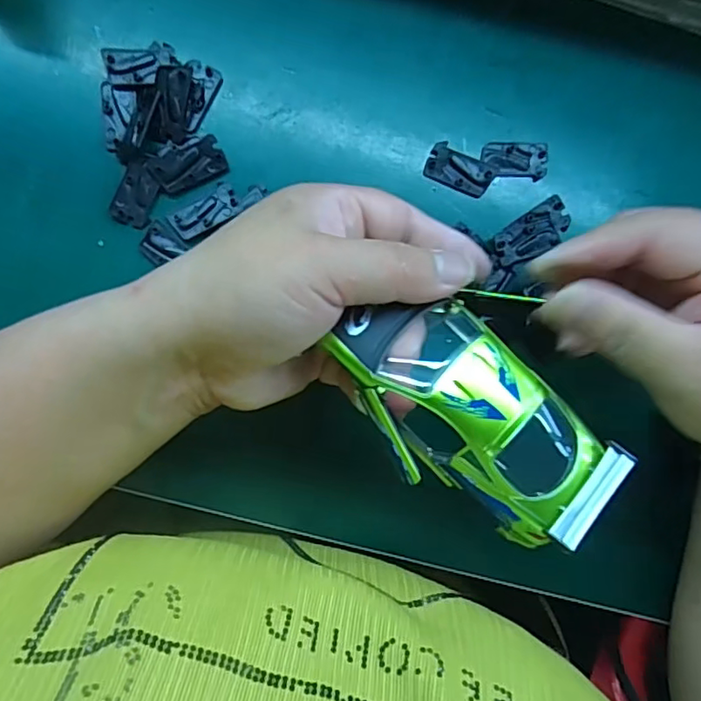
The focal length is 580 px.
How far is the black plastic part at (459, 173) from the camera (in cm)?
29.3
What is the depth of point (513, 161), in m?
0.292
